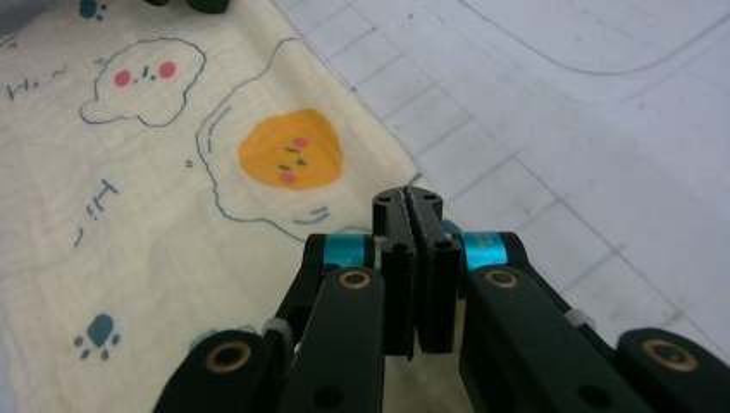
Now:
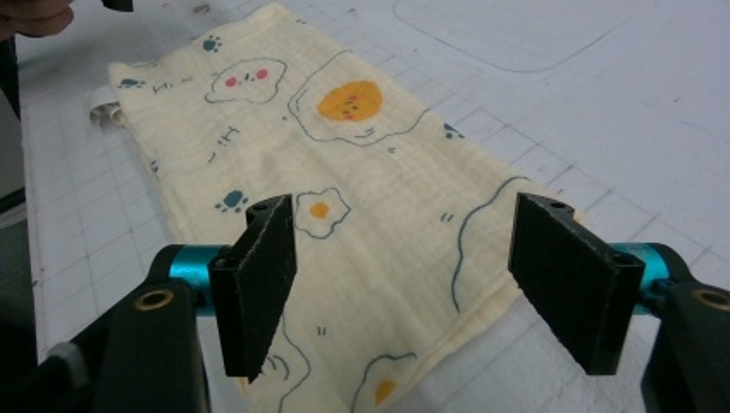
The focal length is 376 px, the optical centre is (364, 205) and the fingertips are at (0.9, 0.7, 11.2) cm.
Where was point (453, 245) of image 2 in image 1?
out of view
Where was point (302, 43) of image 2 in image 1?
[234, 19]
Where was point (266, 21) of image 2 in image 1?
out of view
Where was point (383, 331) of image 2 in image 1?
out of view
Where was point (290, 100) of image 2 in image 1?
[201, 126]
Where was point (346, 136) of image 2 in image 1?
[280, 220]
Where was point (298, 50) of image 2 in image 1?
[228, 33]
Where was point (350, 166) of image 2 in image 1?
[280, 286]
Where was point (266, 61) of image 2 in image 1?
[176, 45]
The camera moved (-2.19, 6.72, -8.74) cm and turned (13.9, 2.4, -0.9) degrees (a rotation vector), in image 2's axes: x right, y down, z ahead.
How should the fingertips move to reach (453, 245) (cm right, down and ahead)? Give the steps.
Same point in image 1: out of view, so can't triangulate
Depth ≈ 15.0 cm
Right of the camera = (x - centre x) · depth / focal length = (453 - 364) · 15.0 / 376 = 3.6 cm
Down from the camera = (y - centre y) · depth / focal length = (245 - 205) · 15.0 / 376 = 1.6 cm
From the fingertips = (right, down, depth) - fingertips = (3.6, 1.6, 15.0) - (0.9, 0.7, 11.2) = (2.7, 0.9, 3.8) cm
Would closing now pinch that exact spot? no
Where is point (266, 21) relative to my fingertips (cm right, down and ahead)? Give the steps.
Same point in image 1: out of view, so can't triangulate
Depth ≈ 28.1 cm
Right of the camera ≈ -7.4 cm
Down from the camera ≈ -13.9 cm
From the fingertips = (right, down, depth) - fingertips = (-7.4, -13.9, 28.1) - (0.9, 0.7, 11.2) = (-8.3, -14.6, 16.9) cm
Would closing now pinch that exact spot? no
